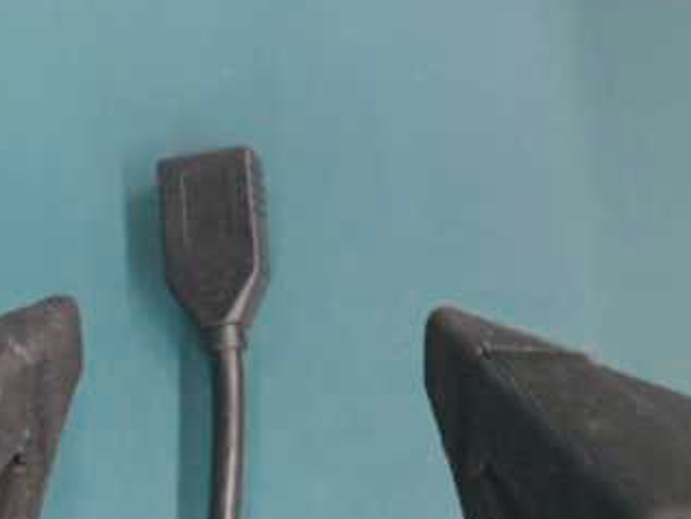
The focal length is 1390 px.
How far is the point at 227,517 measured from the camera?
240 mm

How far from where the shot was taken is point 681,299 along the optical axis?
263 millimetres

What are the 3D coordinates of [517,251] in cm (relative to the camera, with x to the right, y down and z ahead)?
(3.2, -0.1, 26.3)

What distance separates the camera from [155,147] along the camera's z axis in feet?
0.883

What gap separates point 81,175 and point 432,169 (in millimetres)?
68

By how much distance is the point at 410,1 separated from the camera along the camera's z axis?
0.278m

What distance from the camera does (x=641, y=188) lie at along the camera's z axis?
268 mm

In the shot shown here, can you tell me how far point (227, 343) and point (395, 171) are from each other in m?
0.052

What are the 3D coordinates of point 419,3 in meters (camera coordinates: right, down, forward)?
(0.015, -0.051, 0.278)

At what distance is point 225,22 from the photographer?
0.904 ft

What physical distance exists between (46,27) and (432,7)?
0.077 m

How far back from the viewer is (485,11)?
278 millimetres

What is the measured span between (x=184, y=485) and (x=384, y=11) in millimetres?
101

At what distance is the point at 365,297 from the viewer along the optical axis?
261mm

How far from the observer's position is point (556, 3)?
0.278 metres

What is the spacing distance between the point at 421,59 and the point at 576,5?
0.033m

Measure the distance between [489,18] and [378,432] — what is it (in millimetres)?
85

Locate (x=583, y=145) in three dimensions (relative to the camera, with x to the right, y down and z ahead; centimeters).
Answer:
(4.5, -2.2, 27.0)
